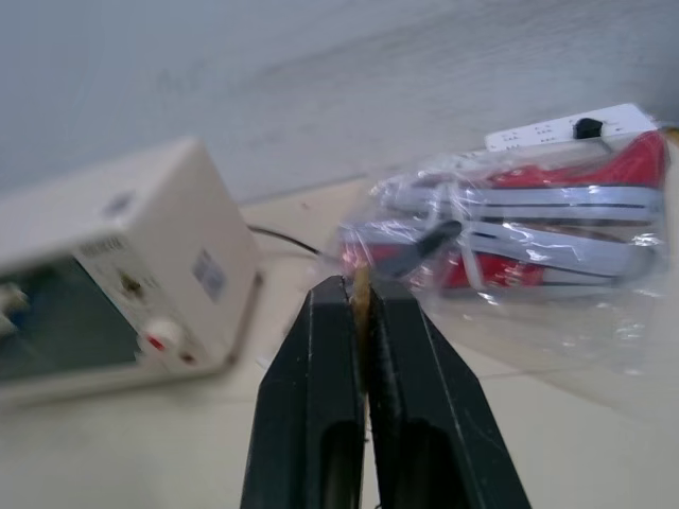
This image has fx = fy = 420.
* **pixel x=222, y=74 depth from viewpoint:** 0.606 meters.
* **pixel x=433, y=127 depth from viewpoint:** 0.617 meters.
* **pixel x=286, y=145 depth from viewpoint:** 0.663 meters.
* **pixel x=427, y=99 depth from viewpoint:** 0.593 meters.
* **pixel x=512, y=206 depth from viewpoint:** 0.359 meters.
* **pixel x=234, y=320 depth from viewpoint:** 0.440 meters.
